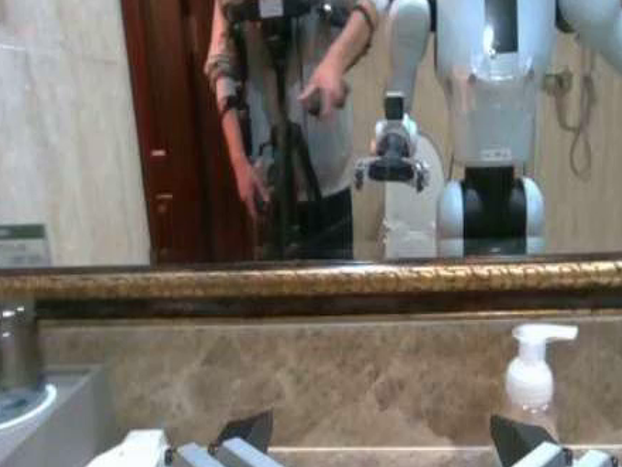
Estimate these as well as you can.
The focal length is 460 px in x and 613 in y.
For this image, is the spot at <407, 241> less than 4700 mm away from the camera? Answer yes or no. yes
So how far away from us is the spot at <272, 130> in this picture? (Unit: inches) 60.1 in
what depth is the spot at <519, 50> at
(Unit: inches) 39.6 in
